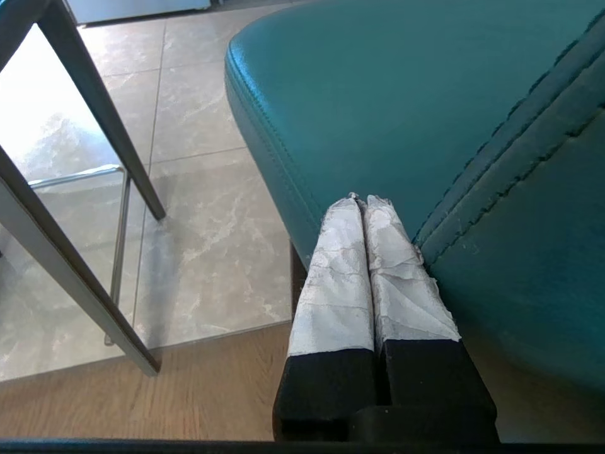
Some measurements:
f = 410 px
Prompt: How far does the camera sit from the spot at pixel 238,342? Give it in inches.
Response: 33.6 in

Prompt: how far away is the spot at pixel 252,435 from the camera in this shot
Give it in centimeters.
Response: 73.1 cm

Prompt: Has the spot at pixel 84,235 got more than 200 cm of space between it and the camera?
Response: no

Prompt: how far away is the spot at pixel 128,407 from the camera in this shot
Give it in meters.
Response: 0.778 m

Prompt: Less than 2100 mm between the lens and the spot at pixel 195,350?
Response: yes

